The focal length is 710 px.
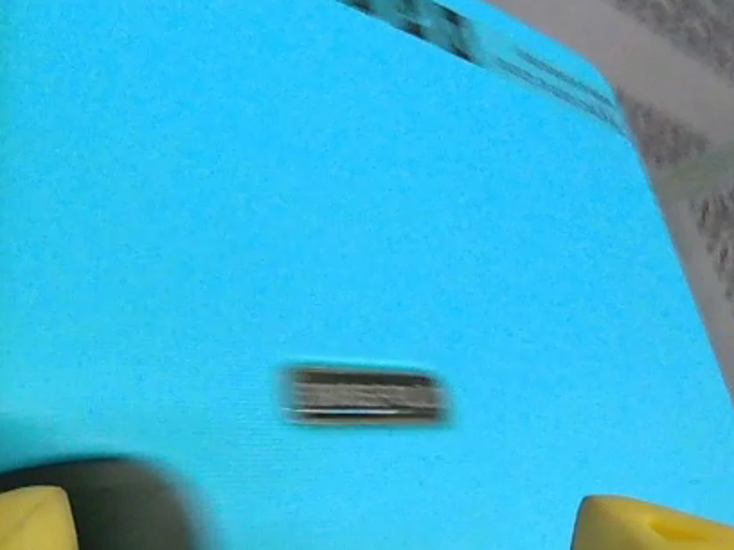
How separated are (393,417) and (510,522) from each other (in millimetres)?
49

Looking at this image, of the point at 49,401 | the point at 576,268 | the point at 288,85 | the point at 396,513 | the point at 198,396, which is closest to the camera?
the point at 49,401

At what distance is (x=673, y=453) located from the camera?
0.284m

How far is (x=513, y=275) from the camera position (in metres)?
0.261

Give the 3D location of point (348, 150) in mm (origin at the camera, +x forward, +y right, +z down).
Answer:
(228, -6, -40)

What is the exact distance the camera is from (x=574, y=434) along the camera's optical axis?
24.6 cm

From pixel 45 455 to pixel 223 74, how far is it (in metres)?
0.120

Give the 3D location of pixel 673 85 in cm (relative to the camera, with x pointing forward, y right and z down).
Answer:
(72.7, 30.7, -19.1)

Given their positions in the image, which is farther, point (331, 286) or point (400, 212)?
point (400, 212)

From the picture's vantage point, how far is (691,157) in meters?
0.875

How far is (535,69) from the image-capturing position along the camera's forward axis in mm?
343

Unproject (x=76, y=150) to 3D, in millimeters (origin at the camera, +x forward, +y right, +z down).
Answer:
(164, -70, -30)

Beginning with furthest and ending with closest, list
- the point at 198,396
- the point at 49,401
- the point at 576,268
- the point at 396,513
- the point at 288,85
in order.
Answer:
the point at 576,268
the point at 288,85
the point at 396,513
the point at 198,396
the point at 49,401

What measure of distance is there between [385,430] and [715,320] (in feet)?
2.567

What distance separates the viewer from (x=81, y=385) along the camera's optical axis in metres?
0.143

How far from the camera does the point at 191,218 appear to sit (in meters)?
0.178

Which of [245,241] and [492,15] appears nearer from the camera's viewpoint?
[245,241]

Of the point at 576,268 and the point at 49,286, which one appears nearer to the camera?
the point at 49,286

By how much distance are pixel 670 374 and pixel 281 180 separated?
0.198 metres

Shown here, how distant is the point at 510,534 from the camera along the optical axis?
206 mm

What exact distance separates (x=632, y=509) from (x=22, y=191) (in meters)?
0.135

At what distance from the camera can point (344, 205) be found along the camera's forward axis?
0.216 metres

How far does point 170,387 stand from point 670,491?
0.663ft
